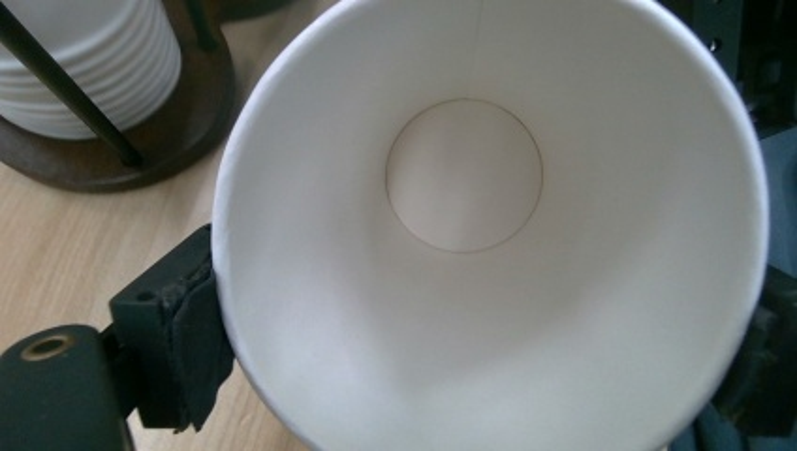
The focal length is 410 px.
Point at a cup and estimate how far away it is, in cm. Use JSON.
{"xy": [489, 226], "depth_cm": 14.3}
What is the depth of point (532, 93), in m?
0.10
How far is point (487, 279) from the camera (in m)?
0.13
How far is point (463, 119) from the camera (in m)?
0.13
